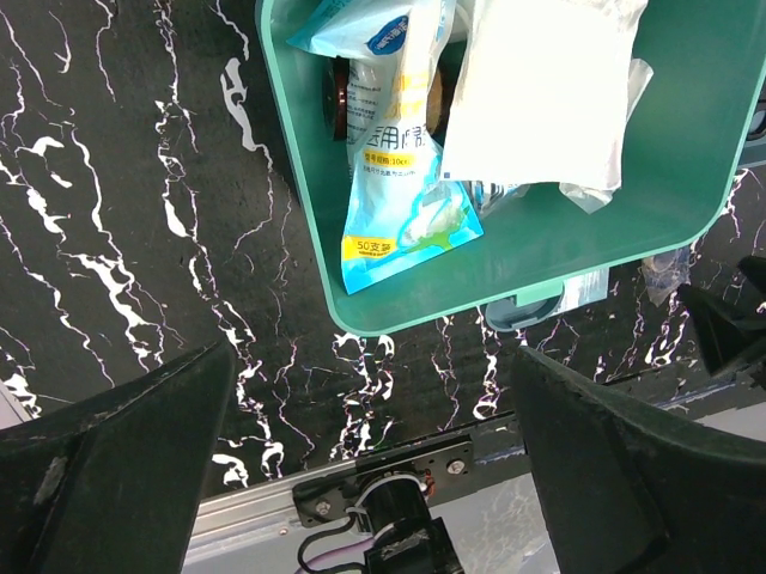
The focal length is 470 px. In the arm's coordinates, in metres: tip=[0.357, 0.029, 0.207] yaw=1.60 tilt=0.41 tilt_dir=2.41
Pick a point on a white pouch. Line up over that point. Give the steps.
White pouch: at (539, 114)
Where the gripper would land: (328, 257)
Gap right in the image ≈ 0.110 m
Gap up in the image ≈ 0.047 m
Image right, in the arm's axes = (cos(yaw), sin(yaw)) = (cos(1.60), sin(1.60)) = (-0.029, 1.000)
Image up, in the arm's axes = (-sin(yaw), cos(yaw)) = (-1.000, -0.029)
Move = gap right * image right + gap up * image up = 0.110 * (-0.029, 1.000) + 0.047 * (-1.000, -0.029) = (-0.050, 0.109) m
Target = tip + move = (0.357, 0.029) + (-0.050, 0.109) = (0.307, 0.138) m
Length of the move = sqrt((-0.050)^2 + 0.109^2) = 0.120 m
Lined up before the move (within 0.02 m)? 0.120 >= 0.02, so no
